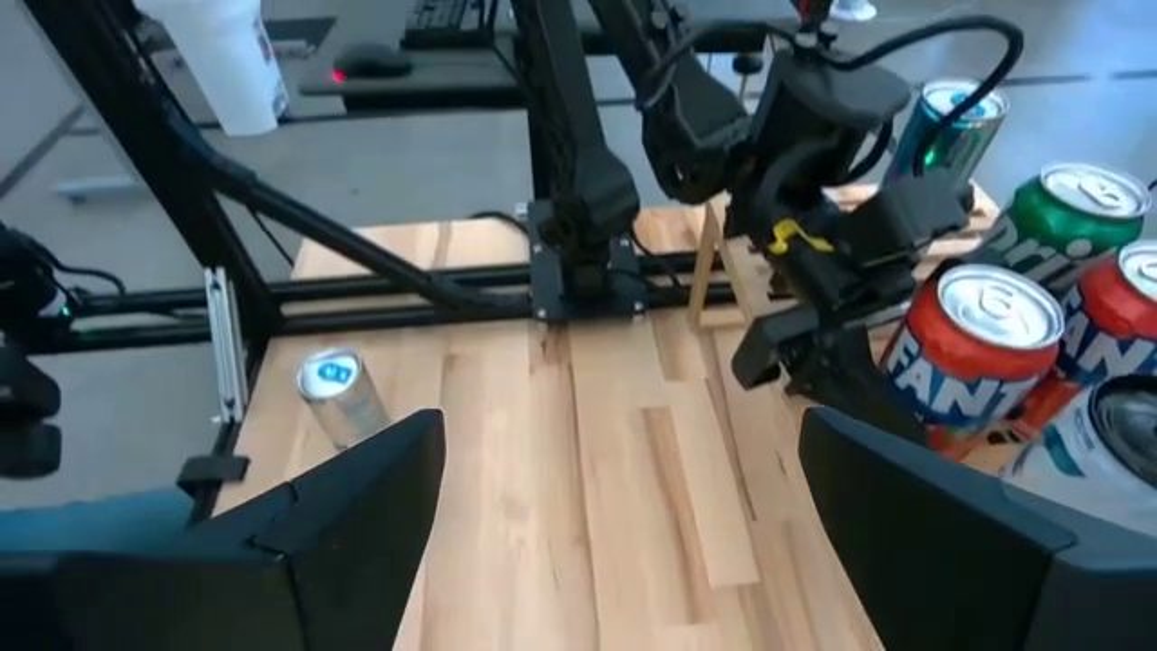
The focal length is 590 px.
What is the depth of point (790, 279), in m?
0.362
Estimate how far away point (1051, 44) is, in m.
2.858
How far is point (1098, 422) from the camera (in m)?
0.195
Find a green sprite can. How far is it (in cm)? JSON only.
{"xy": [1071, 219], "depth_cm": 32.6}
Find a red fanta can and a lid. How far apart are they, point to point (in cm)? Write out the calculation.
Red fanta can: pixel (969, 353), depth ≈ 26.7 cm
Lid: pixel (1002, 308), depth ≈ 27.3 cm
Difference in the image plane ≈ 2.9 cm
Depth difference = 27.3 − 26.7 = 0.6 cm
Straight-line distance = √(difference in the image plane² + depth difference²) = √(2.9² + 0.6²) = 3.0 cm
